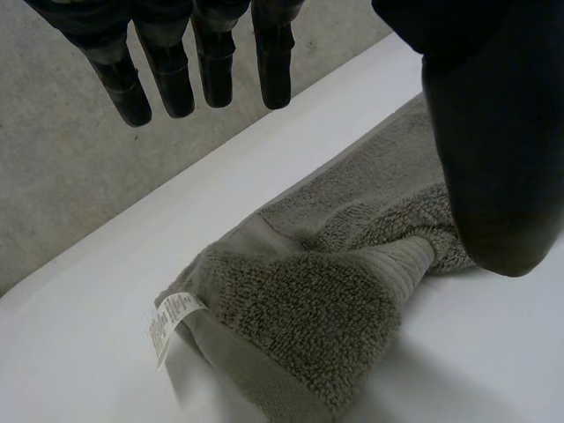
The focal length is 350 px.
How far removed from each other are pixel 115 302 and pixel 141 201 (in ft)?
0.97

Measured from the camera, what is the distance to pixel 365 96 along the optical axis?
0.57m

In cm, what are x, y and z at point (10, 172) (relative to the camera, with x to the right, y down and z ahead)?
(-45.0, -7.0, 56.6)

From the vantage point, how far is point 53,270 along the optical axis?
22.56 inches

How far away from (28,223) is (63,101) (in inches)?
8.61

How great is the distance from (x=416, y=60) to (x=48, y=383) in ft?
2.29

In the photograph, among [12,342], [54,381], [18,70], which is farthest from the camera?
[18,70]

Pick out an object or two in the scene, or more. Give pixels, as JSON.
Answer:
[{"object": "white label", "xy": [172, 322]}]

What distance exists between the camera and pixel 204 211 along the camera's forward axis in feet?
1.61

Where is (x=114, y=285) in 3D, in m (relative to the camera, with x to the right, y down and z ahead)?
(-0.212, 0.090, 0.433)

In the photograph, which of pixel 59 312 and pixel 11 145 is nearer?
pixel 59 312

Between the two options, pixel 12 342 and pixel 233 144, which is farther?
pixel 233 144

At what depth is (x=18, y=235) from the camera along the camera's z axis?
593 millimetres

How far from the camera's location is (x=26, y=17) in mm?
527

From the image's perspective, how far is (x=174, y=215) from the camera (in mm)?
528

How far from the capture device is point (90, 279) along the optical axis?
18.80 inches

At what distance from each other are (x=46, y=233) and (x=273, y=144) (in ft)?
1.43

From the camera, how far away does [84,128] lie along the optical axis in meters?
0.60
